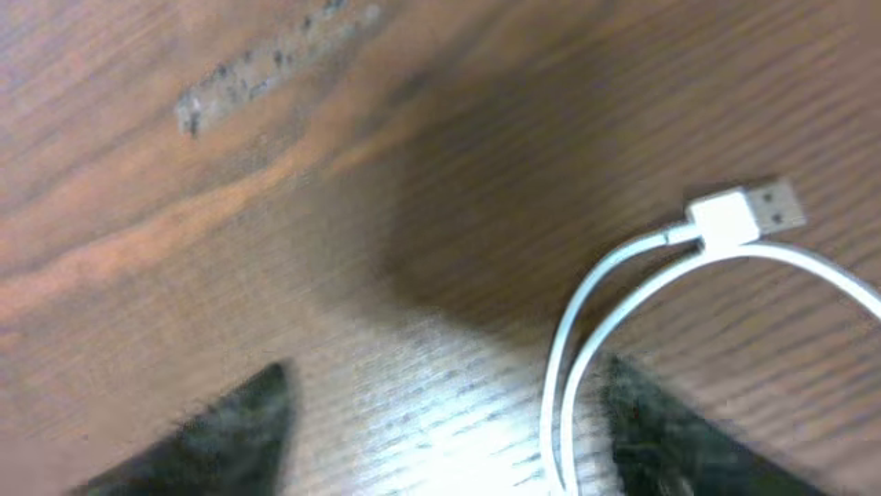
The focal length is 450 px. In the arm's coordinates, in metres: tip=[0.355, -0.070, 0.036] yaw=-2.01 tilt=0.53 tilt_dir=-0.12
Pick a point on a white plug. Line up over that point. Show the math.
White plug: pixel (750, 211)
Where the gripper would land: (462, 369)
Gap right in the image ≈ 0.081 m
Gap up in the image ≈ 0.046 m
Image right, in the arm's axes = (cos(yaw), sin(yaw)) = (cos(-2.01), sin(-2.01)) = (-0.425, -0.905)
Image up, in the arm's axes = (-sin(yaw), cos(yaw)) = (0.905, -0.425)
Move = gap right × image right + gap up × image up = 0.081 × (-0.425, -0.905) + 0.046 × (0.905, -0.425) = (0.007, -0.093) m
New position = tip + move = (0.355, -0.070) + (0.007, -0.093) = (0.362, -0.163) m
Distance to move = √(0.007² + (-0.093)²) = 0.093 m
Lined up before the move (within 0.02 m)? 0.093 ≥ 0.02, so no
